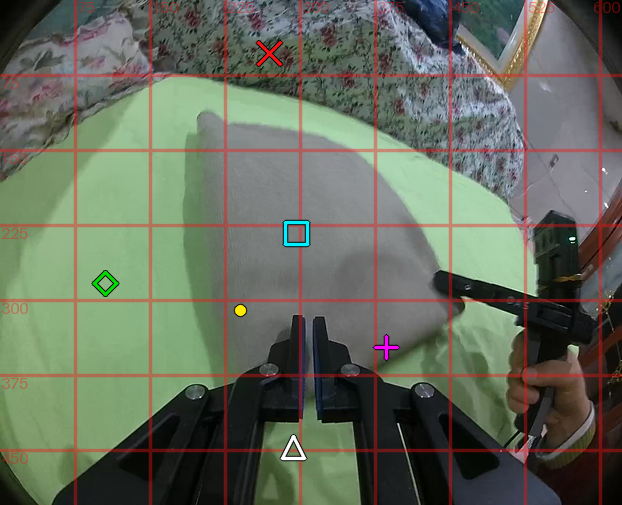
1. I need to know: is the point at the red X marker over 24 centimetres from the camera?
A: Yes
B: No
A
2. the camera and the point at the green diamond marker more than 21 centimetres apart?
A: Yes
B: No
B
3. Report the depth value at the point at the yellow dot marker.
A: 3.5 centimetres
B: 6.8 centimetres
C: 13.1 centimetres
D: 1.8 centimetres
C
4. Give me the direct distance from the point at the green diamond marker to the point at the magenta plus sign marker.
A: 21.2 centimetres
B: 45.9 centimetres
A
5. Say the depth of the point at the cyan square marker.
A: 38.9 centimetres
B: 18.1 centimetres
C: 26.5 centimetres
B
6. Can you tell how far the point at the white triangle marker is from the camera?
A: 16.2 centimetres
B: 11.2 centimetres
B
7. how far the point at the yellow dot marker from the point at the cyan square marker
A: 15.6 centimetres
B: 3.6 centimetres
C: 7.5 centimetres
C
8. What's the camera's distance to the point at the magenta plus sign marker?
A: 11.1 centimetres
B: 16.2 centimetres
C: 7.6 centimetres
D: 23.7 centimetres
B
